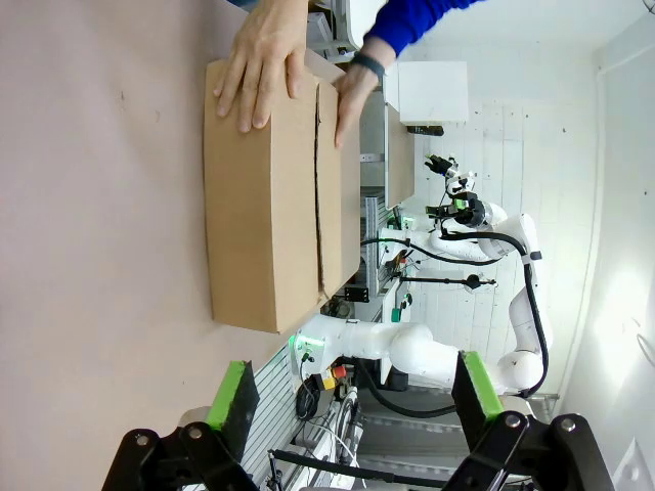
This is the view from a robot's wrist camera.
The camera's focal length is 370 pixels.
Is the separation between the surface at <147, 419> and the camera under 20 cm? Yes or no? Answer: No
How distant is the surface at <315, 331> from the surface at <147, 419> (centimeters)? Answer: 72.3 cm
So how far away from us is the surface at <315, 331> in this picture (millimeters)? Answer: 1062 mm
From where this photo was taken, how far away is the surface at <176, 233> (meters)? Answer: 0.410 m
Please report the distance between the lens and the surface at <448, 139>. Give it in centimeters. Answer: 304.7 cm
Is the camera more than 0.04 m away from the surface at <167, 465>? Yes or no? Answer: Yes
